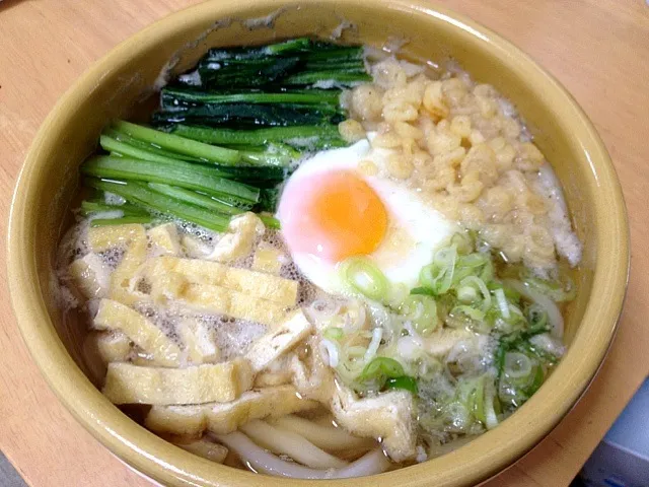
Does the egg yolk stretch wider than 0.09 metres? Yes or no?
no
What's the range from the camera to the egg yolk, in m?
0.332 metres
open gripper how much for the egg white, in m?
0.060 metres
